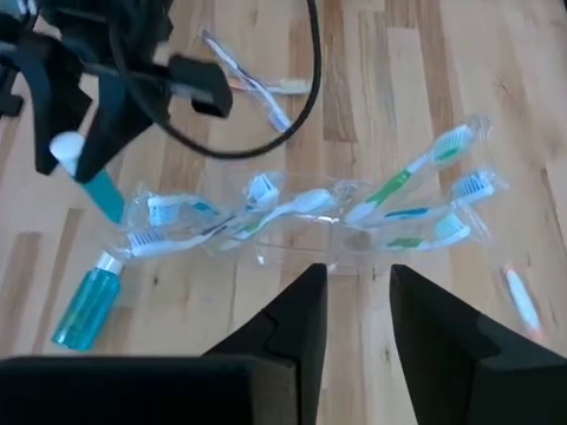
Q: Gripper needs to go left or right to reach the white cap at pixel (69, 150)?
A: Left.
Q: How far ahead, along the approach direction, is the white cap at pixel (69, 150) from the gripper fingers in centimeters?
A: 15.5 cm.
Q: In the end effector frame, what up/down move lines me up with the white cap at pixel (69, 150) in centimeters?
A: Up 0.6 cm.
